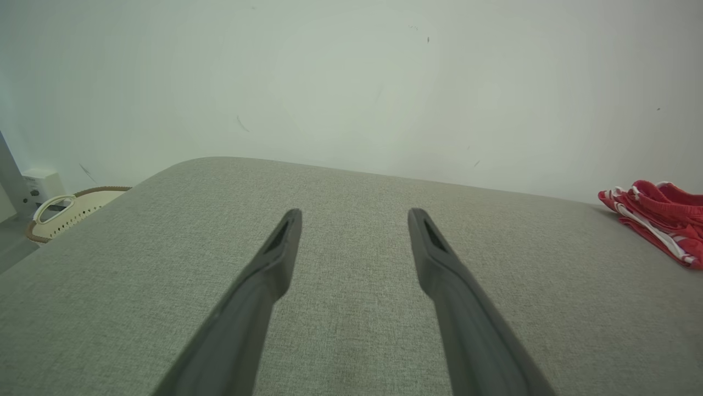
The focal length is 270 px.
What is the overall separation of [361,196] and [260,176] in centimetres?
15.6

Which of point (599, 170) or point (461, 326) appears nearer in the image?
point (461, 326)

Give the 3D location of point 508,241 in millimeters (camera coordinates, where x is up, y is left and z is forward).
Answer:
(-62, -191, 317)

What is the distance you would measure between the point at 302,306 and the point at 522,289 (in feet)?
0.682

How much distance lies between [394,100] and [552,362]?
1.592 feet

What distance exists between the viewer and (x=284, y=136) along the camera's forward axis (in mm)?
601

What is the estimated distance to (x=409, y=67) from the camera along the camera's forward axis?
1.733 ft

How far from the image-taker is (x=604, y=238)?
13.94 inches

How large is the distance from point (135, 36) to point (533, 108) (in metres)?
0.832

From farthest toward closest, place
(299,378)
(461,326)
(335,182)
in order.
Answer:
1. (335,182)
2. (299,378)
3. (461,326)

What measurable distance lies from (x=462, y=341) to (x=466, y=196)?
39.9 centimetres

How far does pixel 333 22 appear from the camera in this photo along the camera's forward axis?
19.69 inches

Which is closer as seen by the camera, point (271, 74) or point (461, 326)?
point (461, 326)

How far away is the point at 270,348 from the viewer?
18.8cm

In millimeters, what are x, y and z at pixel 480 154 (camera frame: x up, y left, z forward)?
(82, -296, 603)

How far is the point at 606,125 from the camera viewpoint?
1.843ft

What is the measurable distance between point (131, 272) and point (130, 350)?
0.254 ft

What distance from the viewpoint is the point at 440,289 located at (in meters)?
0.076

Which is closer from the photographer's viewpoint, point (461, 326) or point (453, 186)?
point (461, 326)

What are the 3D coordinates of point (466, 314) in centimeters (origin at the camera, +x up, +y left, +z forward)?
(-3.0, -2.8, 6.4)

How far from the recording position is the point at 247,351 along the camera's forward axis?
6.3cm

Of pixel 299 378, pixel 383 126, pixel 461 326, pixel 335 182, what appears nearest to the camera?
pixel 461 326

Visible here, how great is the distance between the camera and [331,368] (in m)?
0.181
